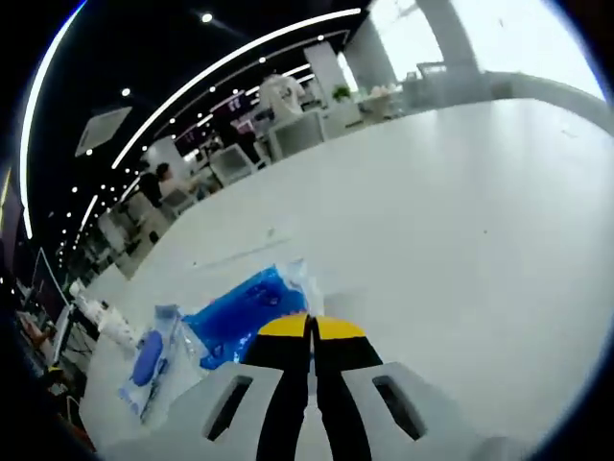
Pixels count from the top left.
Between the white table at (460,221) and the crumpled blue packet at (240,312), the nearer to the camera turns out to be the crumpled blue packet.
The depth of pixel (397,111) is 1938 millimetres.
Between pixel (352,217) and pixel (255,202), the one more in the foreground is pixel (352,217).
